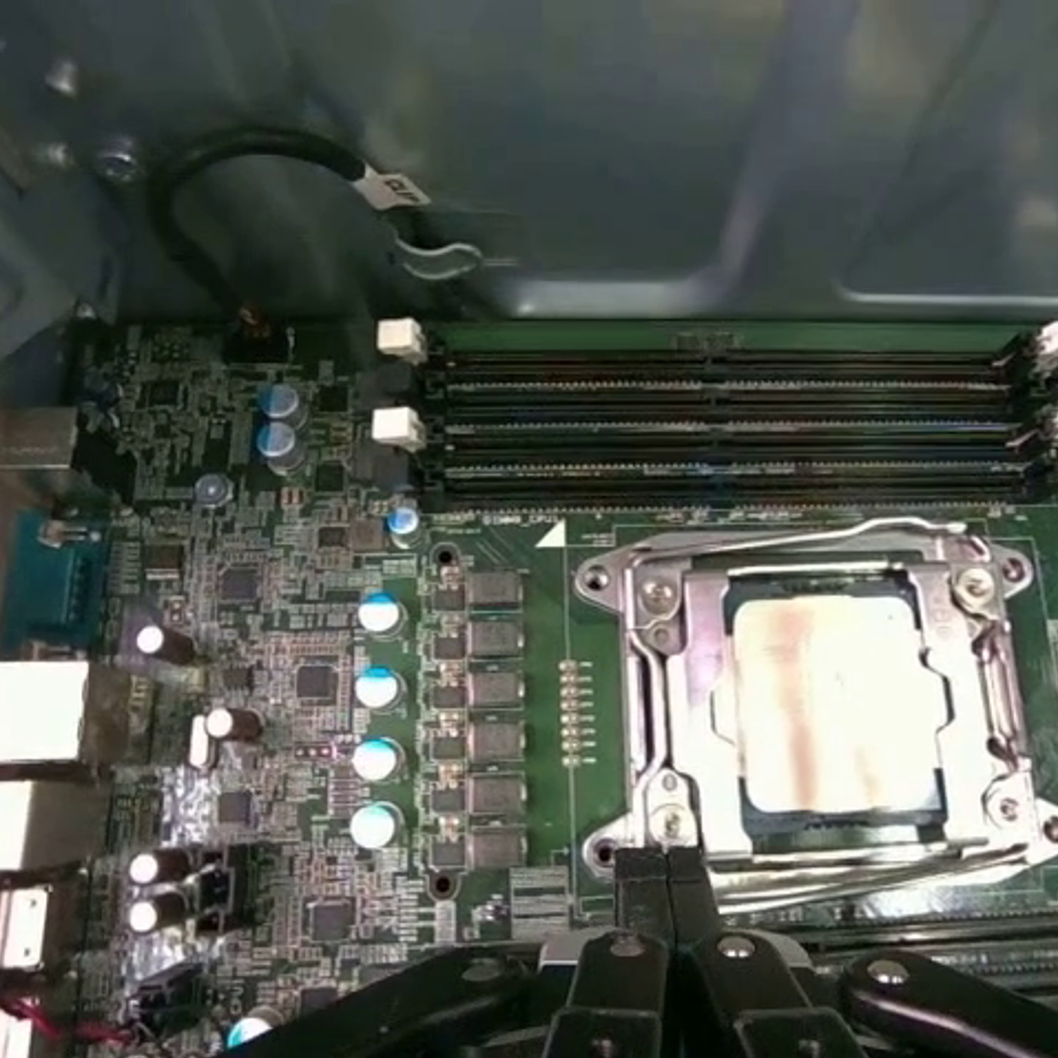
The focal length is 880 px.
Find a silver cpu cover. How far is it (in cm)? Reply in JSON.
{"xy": [822, 676], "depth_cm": 17.9}
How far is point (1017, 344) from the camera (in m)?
0.20
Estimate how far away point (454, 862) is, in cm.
17.1
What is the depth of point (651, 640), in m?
0.18
